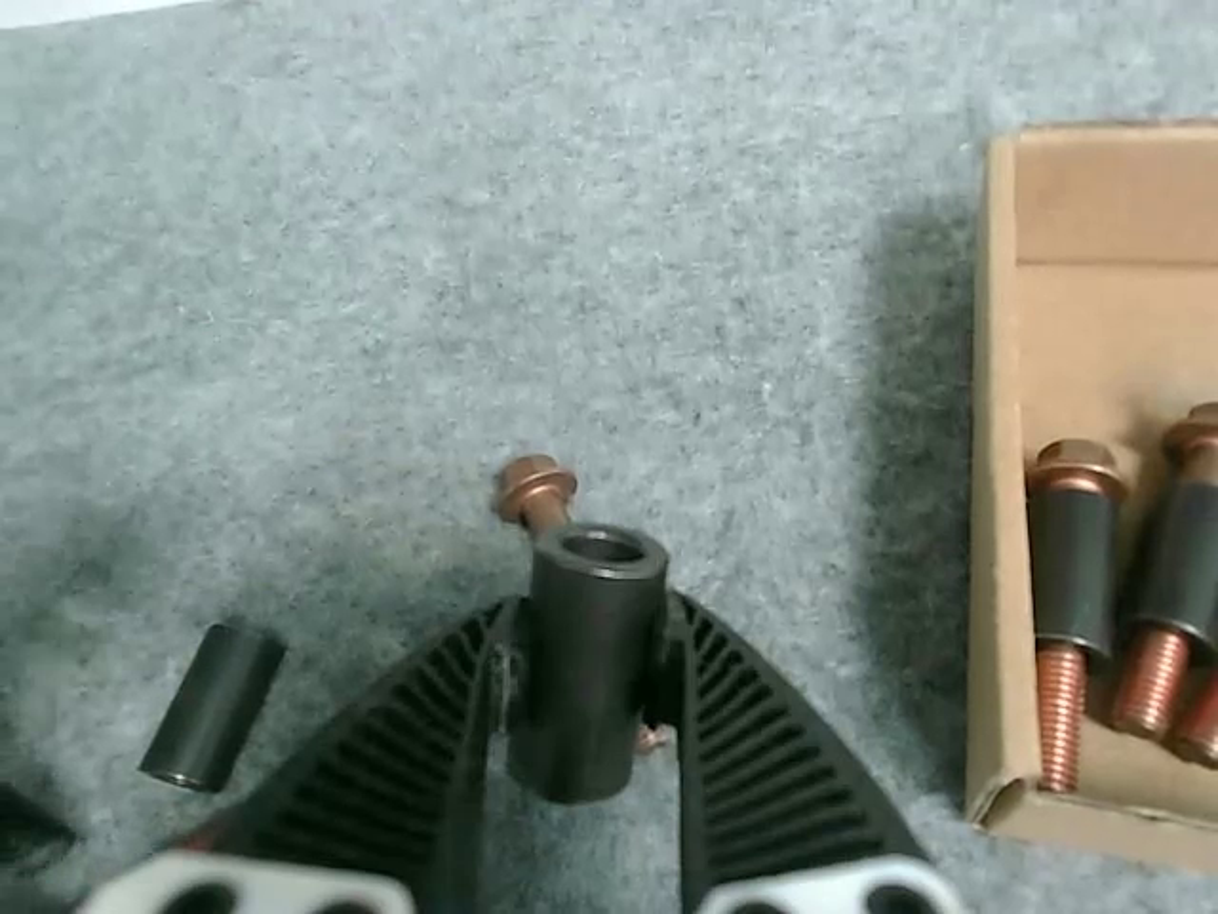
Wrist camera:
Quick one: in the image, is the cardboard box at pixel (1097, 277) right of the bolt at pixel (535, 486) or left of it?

Right.

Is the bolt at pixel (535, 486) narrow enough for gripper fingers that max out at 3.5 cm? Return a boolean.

True

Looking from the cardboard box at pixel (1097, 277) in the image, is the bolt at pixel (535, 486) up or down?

Down.

